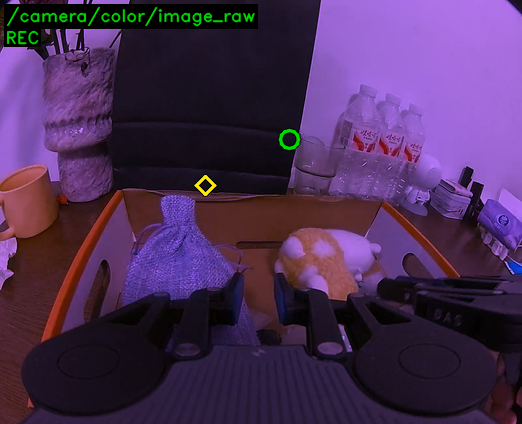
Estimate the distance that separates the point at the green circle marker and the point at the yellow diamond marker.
13.0 centimetres

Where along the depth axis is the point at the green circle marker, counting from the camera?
31.2 centimetres

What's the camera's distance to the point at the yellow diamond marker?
33.2 centimetres

